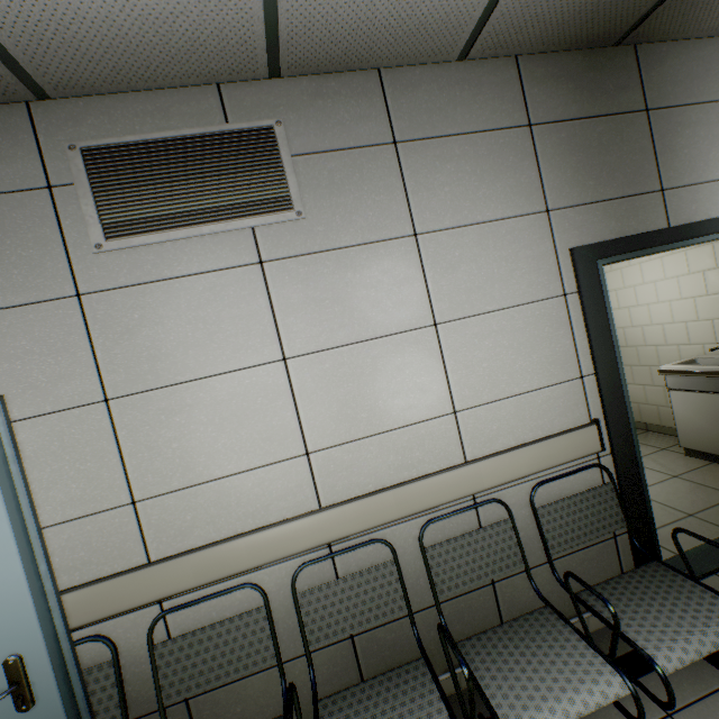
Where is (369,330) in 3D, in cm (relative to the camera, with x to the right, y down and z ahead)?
(5, -15, 186)

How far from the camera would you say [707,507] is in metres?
2.91

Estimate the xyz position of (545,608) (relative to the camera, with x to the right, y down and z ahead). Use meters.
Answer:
(0.91, 1.22, 1.76)

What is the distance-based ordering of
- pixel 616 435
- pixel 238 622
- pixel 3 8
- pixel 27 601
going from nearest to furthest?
pixel 3 8
pixel 27 601
pixel 238 622
pixel 616 435

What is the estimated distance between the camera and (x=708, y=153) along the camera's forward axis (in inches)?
89.3

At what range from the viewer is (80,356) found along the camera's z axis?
63.6 inches

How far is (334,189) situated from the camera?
6.00 feet

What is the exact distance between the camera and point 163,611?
1636 millimetres

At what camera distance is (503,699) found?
1.40 metres

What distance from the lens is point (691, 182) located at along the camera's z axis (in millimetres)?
2244

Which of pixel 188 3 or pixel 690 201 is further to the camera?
pixel 690 201

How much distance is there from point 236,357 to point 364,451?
80cm

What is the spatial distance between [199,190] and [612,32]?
94.5 inches

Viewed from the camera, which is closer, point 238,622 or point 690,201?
point 238,622

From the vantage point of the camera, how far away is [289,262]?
179cm

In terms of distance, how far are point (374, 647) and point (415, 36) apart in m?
3.04

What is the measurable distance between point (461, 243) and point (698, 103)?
1868 millimetres

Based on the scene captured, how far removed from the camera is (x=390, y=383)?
6.18 feet

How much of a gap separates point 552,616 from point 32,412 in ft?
8.40

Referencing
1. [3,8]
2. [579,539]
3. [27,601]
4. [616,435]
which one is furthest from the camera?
[616,435]

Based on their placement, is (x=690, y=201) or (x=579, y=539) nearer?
(x=579, y=539)

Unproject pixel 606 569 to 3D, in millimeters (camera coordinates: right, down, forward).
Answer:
(1463, 1243, 2133)

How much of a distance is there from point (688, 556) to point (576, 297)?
6.47ft
